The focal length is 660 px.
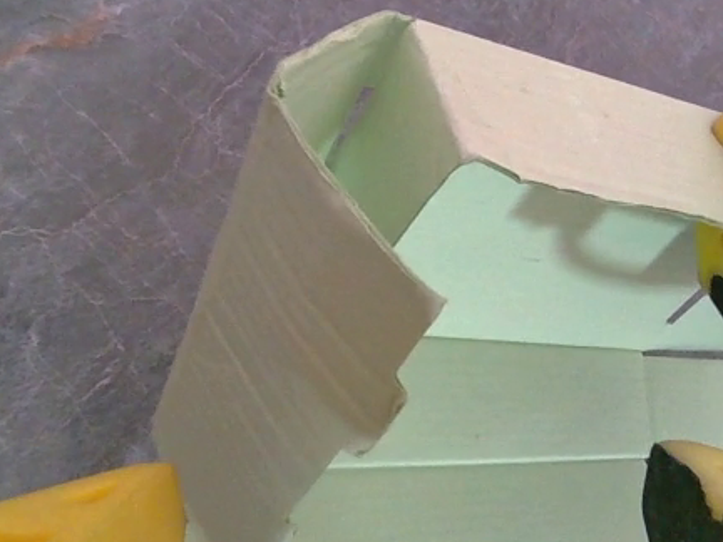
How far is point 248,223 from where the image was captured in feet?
0.33

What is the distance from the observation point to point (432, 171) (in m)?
0.10

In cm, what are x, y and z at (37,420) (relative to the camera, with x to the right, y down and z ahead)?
(-7.6, 3.5, 16.1)

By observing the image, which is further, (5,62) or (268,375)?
(5,62)

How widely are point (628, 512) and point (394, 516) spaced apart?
8.2 cm

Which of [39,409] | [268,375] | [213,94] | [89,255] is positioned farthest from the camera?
[213,94]

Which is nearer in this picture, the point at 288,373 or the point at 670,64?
the point at 288,373

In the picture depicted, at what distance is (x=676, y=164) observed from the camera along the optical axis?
129mm

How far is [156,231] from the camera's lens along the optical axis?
19.4 centimetres

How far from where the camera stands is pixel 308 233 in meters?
0.09

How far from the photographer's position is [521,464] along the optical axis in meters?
0.20

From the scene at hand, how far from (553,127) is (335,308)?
2.21 inches

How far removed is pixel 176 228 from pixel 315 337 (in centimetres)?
11.6

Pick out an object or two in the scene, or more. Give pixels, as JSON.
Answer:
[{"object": "paper box", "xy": [546, 402]}]

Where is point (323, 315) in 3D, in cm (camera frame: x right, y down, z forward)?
(-0.5, 0.6, 9.2)

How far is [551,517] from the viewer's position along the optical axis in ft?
0.65

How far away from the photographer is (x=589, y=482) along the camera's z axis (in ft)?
0.67

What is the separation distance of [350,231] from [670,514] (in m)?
0.05
